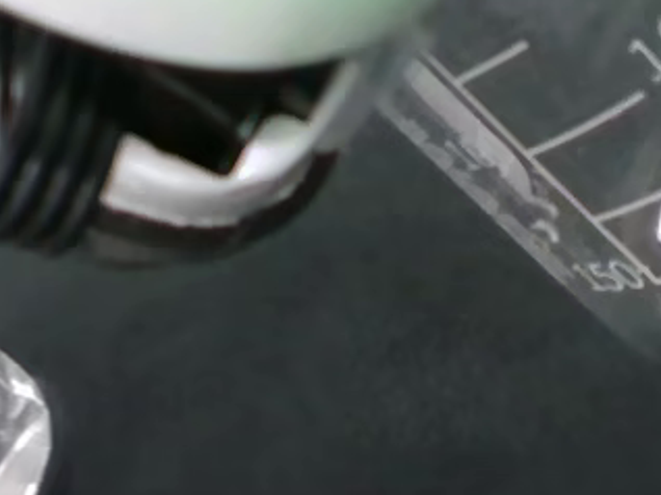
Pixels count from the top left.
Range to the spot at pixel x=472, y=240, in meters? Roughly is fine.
0.22 m

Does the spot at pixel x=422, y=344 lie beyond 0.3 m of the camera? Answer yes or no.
no

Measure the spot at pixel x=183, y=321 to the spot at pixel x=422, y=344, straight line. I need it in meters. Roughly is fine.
0.06 m

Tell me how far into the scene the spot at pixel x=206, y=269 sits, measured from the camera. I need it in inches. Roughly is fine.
10 in

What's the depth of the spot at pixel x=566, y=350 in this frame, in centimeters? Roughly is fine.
19 cm

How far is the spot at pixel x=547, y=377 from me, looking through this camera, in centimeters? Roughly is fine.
19 cm

